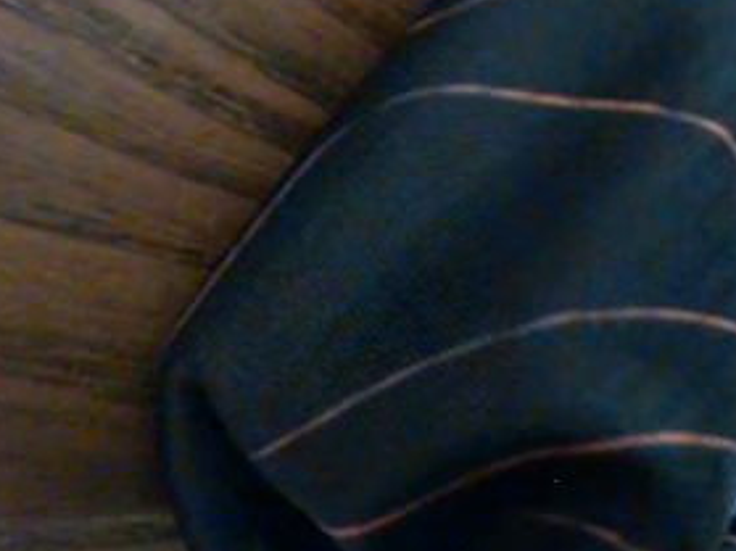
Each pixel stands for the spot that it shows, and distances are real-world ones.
The distance from point (610, 19) to point (412, 473) is 0.038 m.
The picture puts point (307, 230) at a depth of 0.064 m.
In the real scene, point (689, 85) and point (468, 275) are separated by 0.023 m, point to point.
The camera is separated from point (412, 473) by 0.063 m.
